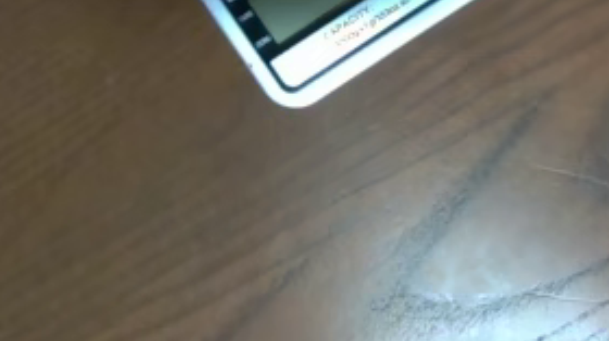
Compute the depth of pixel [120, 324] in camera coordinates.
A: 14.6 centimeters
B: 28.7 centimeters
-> B
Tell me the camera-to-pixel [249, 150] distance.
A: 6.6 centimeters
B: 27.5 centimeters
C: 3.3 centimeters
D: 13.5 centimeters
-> B
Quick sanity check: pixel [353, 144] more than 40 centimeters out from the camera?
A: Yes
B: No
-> B
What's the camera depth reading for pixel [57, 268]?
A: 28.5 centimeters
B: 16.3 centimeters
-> A
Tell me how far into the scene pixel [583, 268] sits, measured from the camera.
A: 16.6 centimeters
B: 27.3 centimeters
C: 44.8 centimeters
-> B
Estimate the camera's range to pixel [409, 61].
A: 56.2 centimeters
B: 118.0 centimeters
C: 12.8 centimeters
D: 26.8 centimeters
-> D
